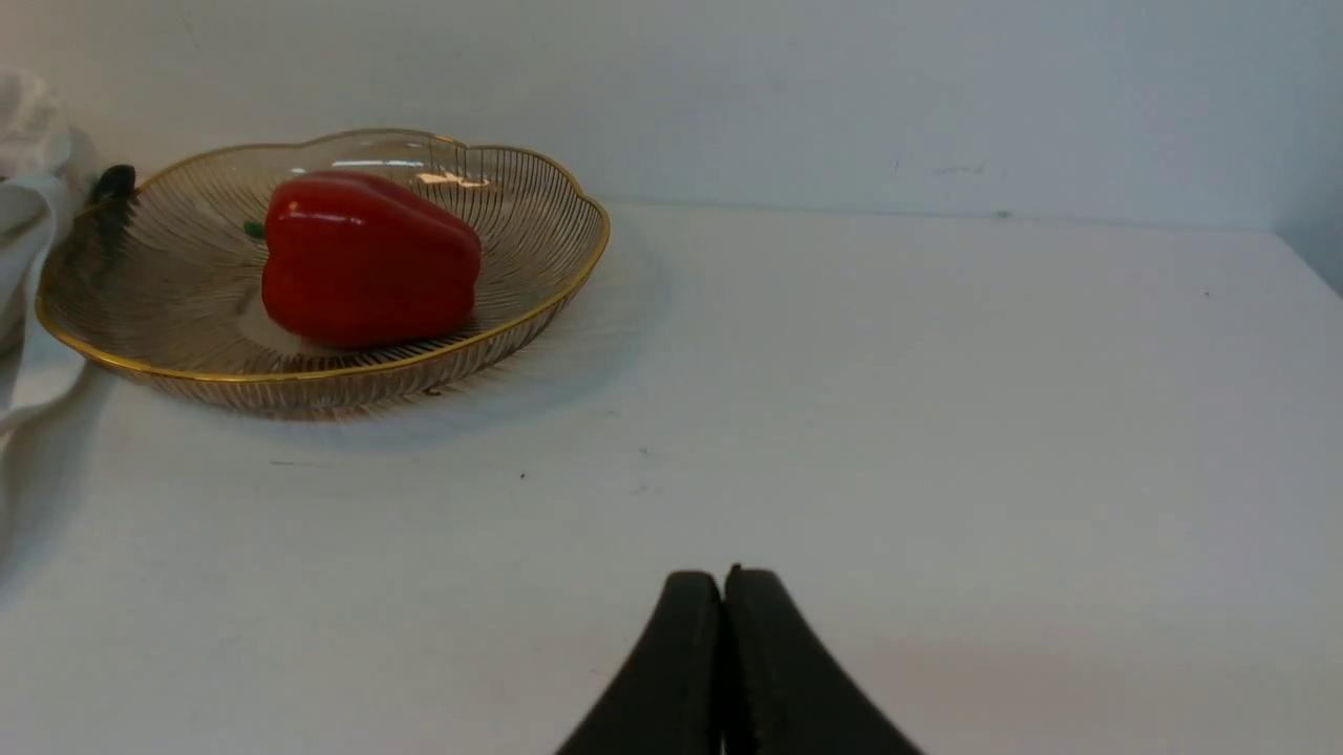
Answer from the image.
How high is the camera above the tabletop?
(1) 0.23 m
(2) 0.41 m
1
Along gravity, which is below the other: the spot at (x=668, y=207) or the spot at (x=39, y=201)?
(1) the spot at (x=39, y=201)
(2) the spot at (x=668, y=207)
2
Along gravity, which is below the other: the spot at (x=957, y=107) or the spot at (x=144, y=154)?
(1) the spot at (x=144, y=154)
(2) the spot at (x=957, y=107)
1
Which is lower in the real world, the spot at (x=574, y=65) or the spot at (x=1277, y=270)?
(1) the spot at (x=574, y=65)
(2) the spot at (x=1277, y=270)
2
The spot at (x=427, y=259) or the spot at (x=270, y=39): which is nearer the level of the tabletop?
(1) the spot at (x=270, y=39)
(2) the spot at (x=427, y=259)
2
